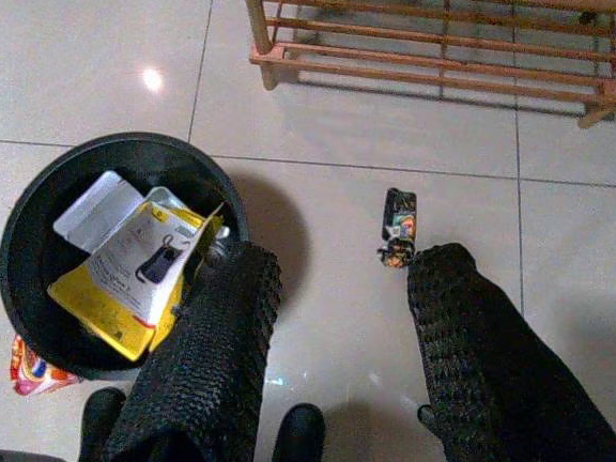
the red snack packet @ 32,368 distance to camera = 63.4 centimeters
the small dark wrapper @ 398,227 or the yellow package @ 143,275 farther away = the small dark wrapper
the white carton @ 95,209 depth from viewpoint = 51.7 centimeters
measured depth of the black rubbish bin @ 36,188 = 45.8 centimeters
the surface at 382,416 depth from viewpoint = 63.0 centimeters
